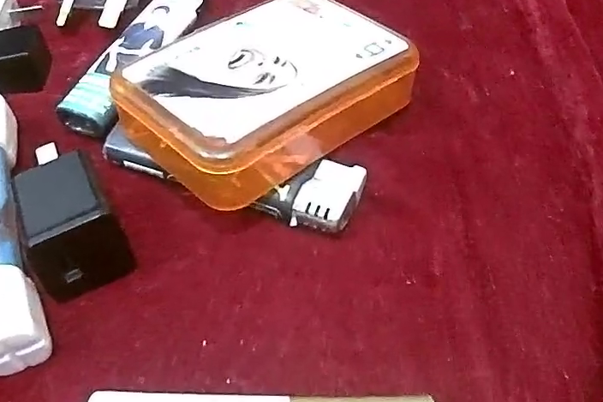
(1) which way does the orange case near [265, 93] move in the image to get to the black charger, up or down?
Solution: Down
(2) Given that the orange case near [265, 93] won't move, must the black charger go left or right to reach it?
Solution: Right
